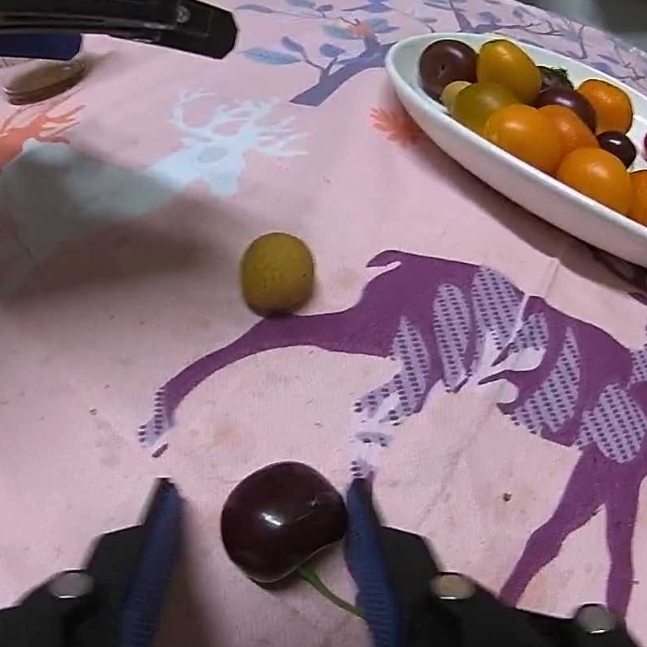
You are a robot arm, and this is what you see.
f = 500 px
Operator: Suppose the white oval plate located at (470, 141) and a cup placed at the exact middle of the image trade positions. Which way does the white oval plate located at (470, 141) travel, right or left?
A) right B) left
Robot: B)
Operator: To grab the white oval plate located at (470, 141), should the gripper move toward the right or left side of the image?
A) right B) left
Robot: A)
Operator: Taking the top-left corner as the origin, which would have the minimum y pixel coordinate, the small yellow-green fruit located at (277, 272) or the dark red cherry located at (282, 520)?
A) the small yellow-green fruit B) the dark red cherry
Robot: A)
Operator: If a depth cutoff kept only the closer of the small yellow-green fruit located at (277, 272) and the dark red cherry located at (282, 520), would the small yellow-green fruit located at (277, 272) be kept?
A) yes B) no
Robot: B)
